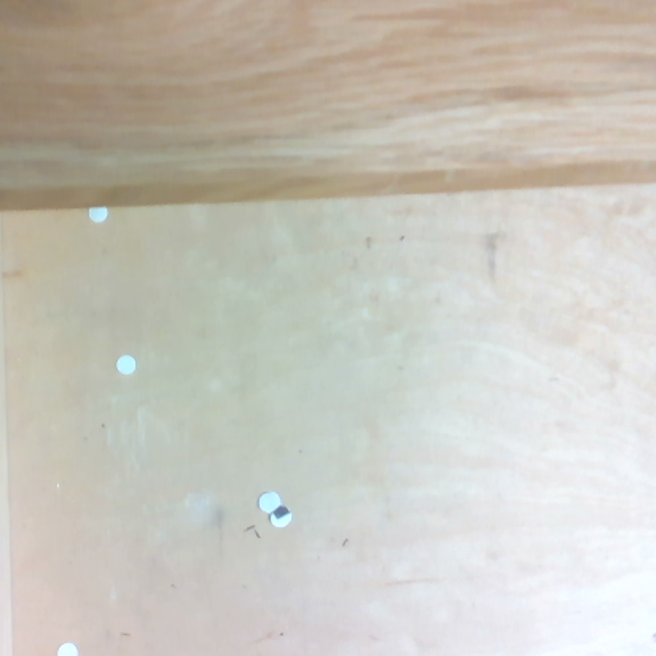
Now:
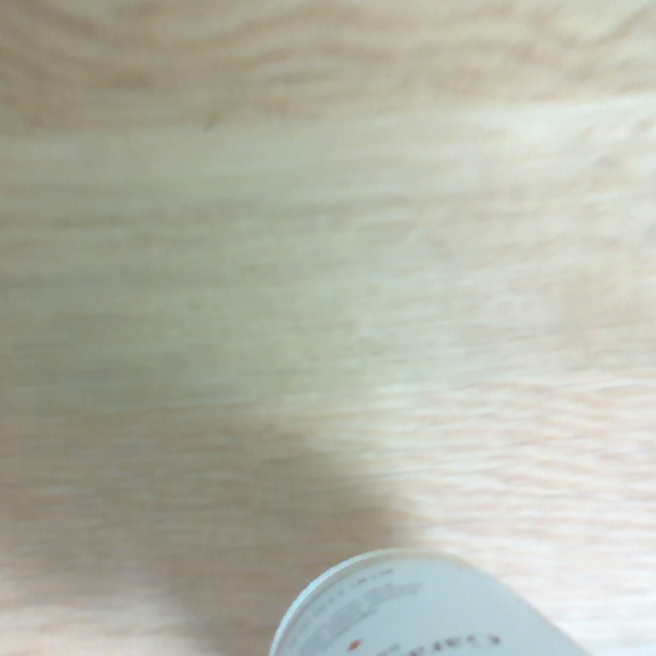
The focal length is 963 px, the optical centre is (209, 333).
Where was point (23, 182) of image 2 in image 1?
out of view
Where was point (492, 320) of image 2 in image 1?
out of view
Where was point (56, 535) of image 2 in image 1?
out of view
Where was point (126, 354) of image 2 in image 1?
out of view
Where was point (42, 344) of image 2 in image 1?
out of view
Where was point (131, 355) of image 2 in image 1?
out of view
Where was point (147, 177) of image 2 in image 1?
out of view
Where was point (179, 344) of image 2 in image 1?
out of view
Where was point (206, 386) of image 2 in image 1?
out of view
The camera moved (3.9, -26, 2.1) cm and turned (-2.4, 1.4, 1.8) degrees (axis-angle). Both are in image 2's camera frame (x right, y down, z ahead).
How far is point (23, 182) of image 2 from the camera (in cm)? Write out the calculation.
In image 1: out of view, so can't triangulate
Depth ~ 20.8 cm
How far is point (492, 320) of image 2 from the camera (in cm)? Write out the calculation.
In image 1: out of view, so can't triangulate
Depth ~ 21.7 cm
